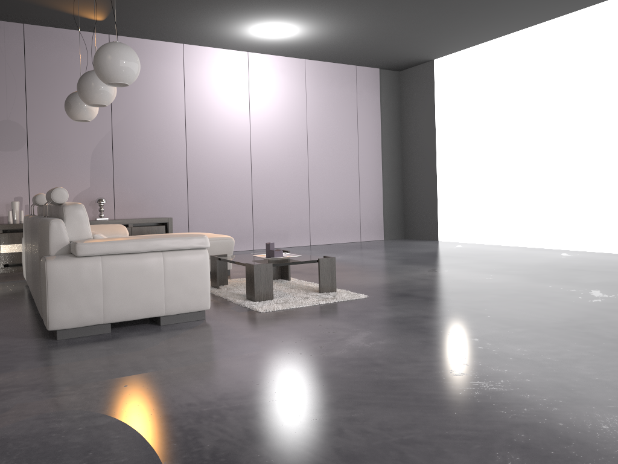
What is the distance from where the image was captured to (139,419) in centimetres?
182

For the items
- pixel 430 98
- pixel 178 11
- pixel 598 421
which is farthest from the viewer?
pixel 430 98

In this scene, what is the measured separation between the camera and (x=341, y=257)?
680 centimetres

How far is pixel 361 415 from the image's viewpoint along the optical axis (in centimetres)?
180

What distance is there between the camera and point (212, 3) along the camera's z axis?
6.10 meters

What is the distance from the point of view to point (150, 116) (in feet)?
24.1

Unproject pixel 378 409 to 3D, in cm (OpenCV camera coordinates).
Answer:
(24, 71, 185)

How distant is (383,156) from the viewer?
30.9 ft

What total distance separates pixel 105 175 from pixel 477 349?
5.80 metres

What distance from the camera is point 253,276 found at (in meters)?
3.83

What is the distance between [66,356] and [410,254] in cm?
499

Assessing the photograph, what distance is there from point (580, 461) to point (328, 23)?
20.5 feet

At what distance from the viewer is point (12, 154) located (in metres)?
6.51

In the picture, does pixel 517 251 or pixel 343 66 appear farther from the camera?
pixel 343 66

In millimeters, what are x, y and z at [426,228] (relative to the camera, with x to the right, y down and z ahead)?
(2006, 384, 9133)

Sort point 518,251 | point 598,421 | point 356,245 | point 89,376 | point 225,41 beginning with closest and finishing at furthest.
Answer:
1. point 598,421
2. point 89,376
3. point 518,251
4. point 225,41
5. point 356,245

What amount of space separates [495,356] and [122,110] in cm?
611

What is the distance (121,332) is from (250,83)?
222 inches

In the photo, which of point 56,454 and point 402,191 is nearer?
point 56,454

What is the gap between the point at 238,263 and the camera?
412 centimetres

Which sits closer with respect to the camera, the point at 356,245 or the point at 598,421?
the point at 598,421

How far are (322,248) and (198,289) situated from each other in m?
4.95

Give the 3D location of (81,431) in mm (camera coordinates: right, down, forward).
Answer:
(-738, 734, 1737)
